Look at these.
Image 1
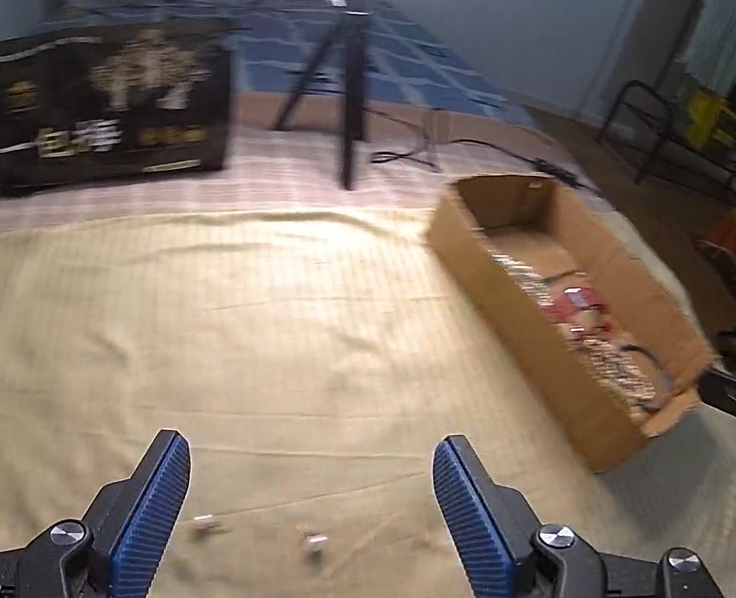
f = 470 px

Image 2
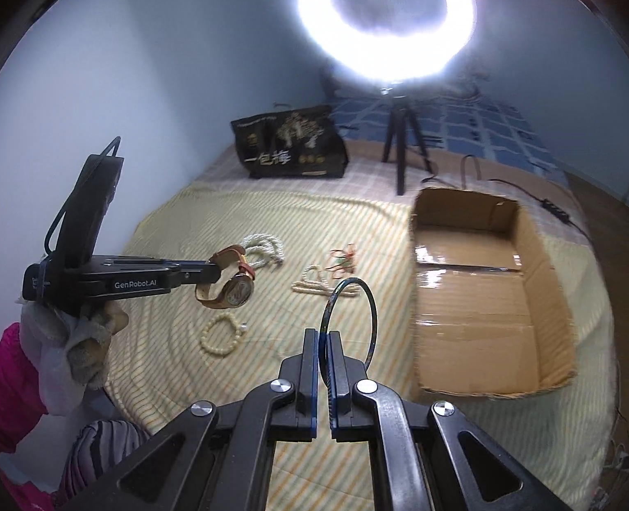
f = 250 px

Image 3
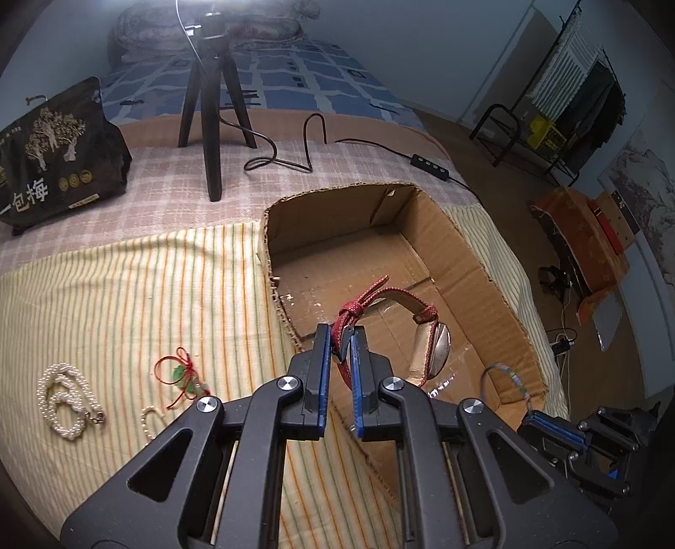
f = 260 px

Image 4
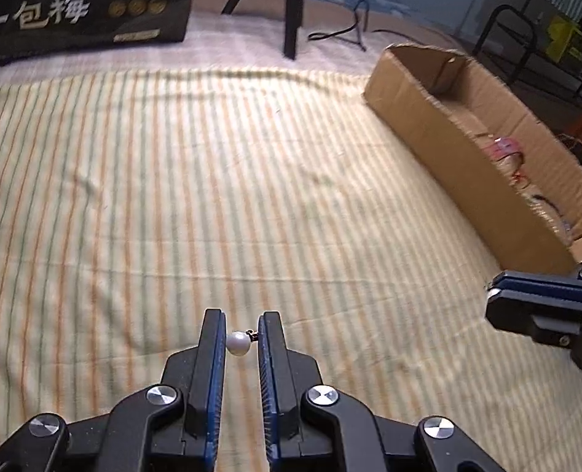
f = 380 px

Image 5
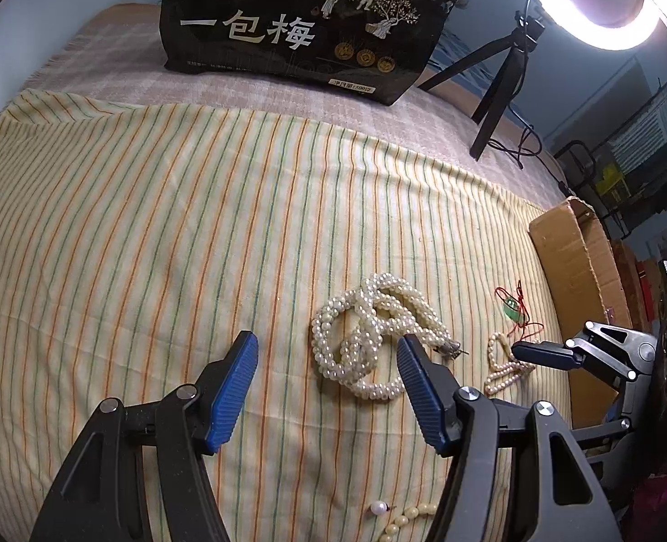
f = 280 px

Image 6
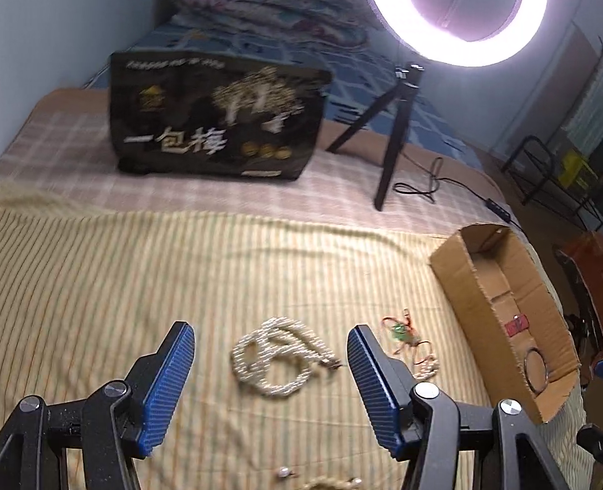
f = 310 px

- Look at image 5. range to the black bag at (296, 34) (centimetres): 16.7
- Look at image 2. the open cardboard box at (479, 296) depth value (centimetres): 25.5
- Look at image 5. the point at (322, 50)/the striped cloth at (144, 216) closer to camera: striped cloth at (144, 216)
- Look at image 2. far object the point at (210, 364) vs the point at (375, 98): point at (375, 98)
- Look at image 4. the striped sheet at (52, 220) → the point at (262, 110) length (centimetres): 19.3
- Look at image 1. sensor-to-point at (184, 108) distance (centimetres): 37.3
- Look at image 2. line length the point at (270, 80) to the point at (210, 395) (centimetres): 98.6
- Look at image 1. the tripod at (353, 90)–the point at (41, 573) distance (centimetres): 45.8
